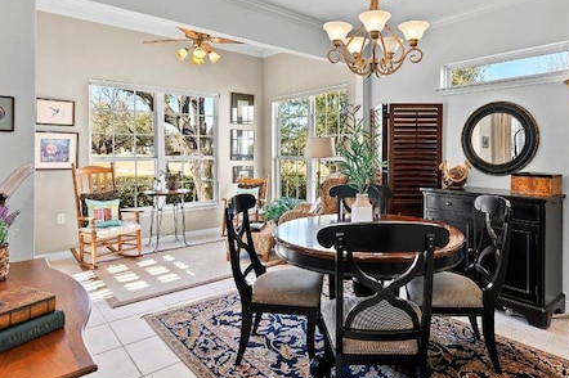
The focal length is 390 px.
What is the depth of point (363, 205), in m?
2.609
